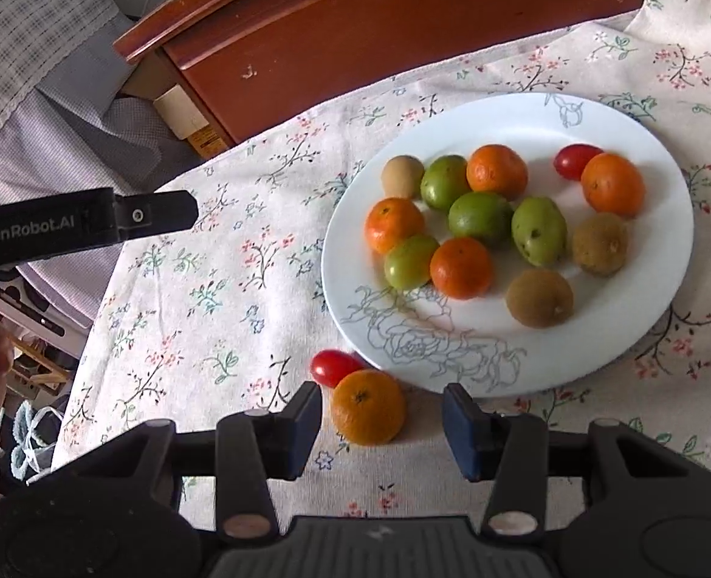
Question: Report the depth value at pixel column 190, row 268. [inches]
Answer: 14.0

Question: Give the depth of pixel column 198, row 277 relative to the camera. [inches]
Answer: 13.5

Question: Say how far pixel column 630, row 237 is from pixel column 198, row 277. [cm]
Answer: 29.9

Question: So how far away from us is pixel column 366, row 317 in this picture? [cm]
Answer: 22.9

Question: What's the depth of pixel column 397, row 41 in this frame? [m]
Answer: 0.325

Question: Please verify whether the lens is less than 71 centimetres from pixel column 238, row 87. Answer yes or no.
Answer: yes

